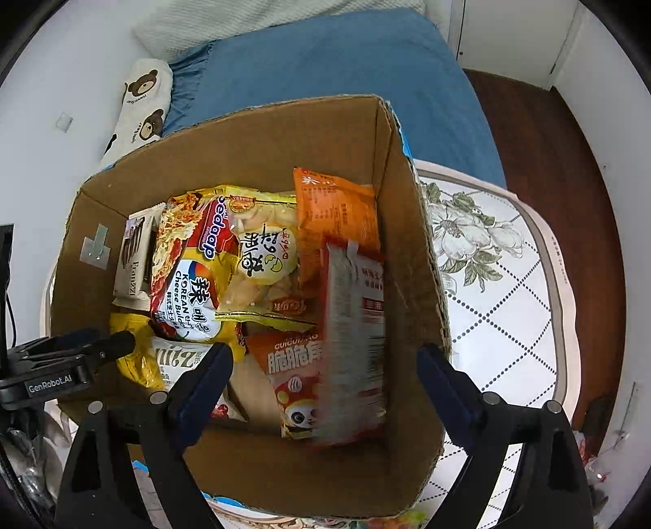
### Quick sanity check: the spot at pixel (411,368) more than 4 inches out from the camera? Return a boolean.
true

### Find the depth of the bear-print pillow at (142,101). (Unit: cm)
70.2 centimetres

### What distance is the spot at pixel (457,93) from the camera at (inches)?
20.7 inches

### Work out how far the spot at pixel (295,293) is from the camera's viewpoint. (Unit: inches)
7.3 inches

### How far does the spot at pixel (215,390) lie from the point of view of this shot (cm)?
8.9 centimetres

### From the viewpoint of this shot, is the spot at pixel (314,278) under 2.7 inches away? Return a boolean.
false

